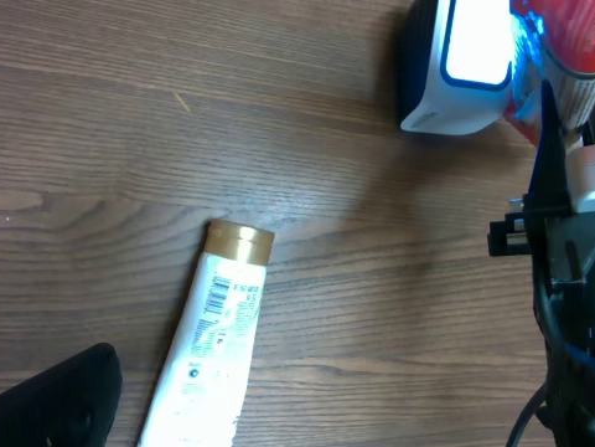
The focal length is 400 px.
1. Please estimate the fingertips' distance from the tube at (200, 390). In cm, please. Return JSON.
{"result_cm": 23}
